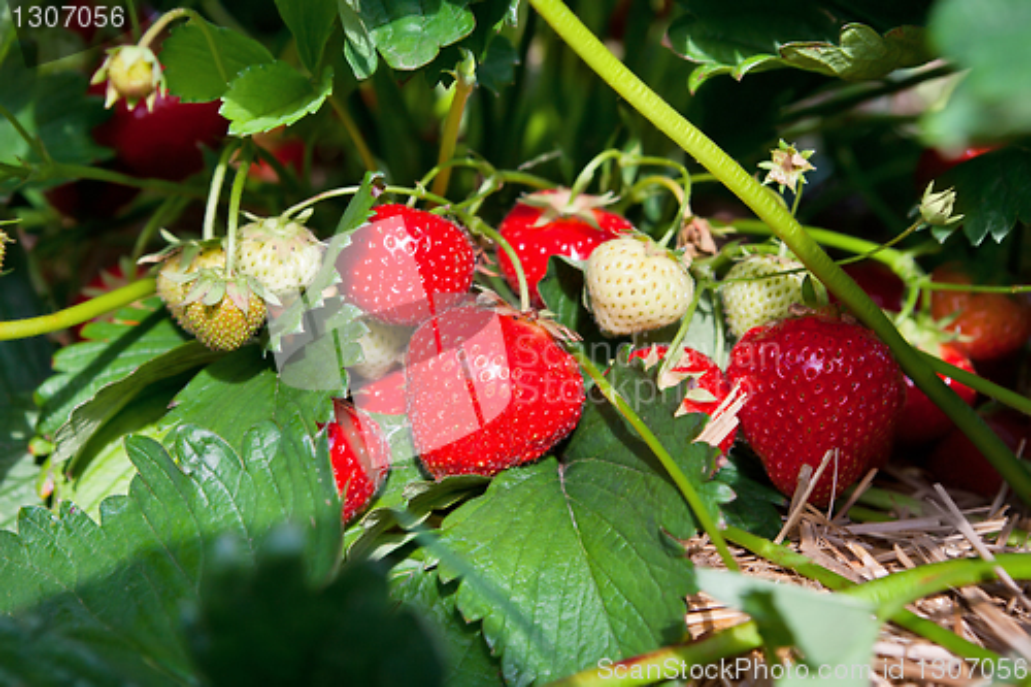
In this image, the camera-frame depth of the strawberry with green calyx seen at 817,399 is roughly 21.7 centimeters.
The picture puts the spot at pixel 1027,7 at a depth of 11.7 centimeters.
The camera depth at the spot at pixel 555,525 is 20.4 centimeters.
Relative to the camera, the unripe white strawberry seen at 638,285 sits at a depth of 21.3 centimeters.
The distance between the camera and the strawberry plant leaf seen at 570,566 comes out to 19.6 centimeters.
